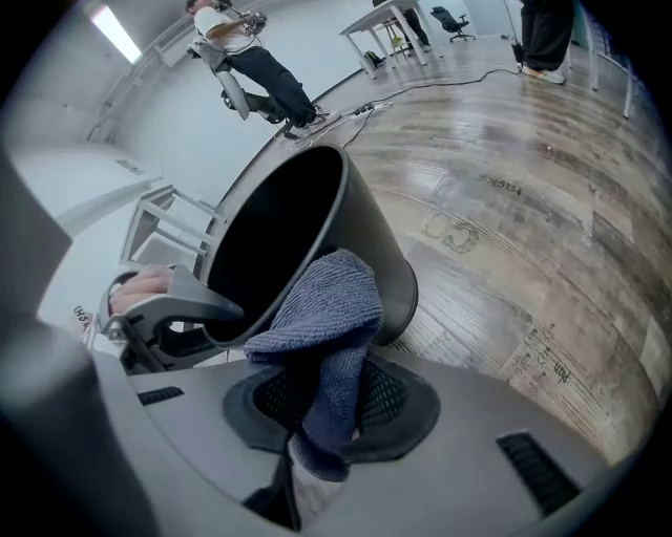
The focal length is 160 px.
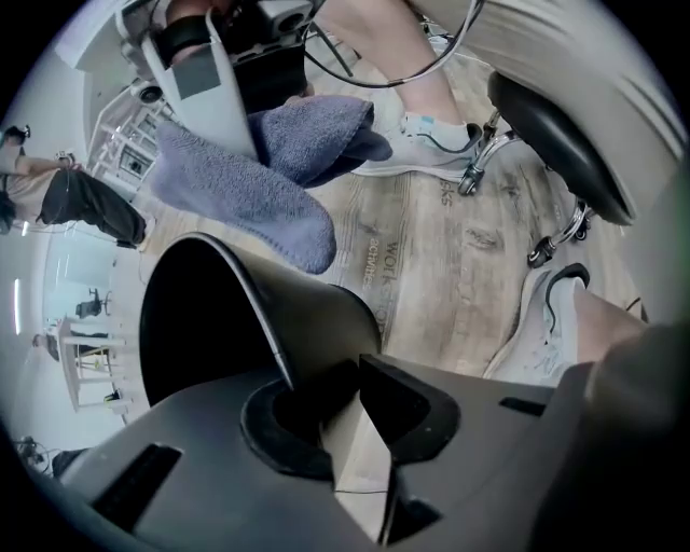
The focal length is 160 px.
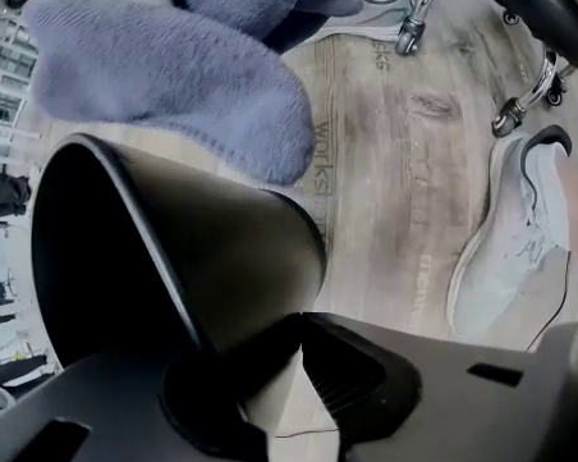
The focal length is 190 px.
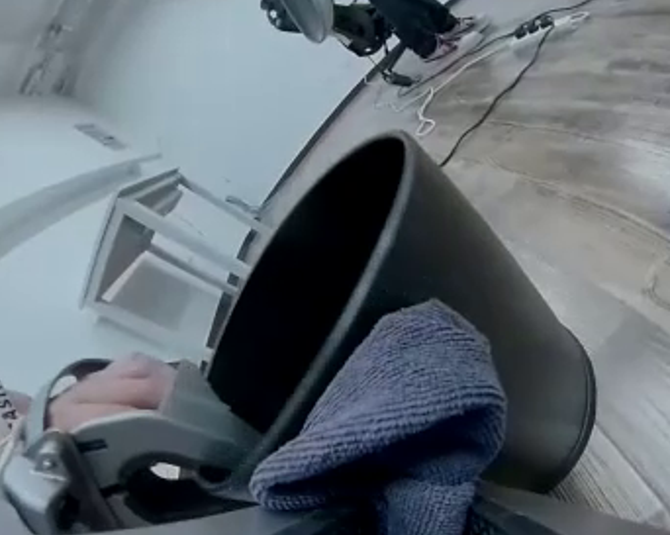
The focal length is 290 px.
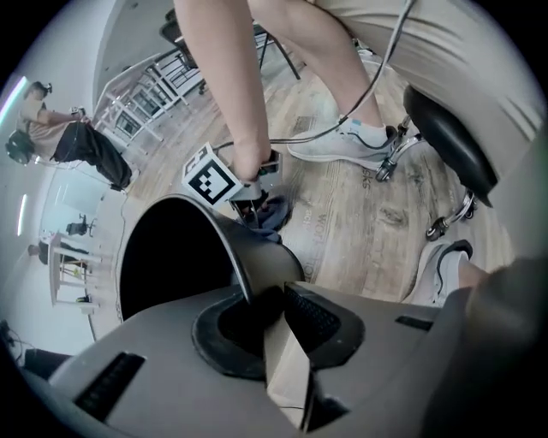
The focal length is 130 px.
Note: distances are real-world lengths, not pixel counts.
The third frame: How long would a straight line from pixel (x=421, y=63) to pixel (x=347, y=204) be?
27.9 cm.

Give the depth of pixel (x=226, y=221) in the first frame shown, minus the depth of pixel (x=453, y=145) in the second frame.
146.8 cm.

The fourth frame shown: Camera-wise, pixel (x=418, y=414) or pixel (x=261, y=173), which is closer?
Pixel (x=418, y=414).

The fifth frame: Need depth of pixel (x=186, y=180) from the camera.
16.2 cm.

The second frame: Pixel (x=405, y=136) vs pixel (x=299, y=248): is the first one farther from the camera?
Yep.

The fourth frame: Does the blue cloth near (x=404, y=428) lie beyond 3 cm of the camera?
Yep.

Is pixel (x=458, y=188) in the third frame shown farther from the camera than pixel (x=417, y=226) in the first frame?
Nope.

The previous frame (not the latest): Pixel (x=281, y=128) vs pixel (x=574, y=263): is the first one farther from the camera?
Yep.

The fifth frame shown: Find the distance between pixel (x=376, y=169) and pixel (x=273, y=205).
30.5 cm.

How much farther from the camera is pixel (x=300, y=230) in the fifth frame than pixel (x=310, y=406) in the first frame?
23.1 cm.

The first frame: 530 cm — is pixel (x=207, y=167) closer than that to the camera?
Yep.

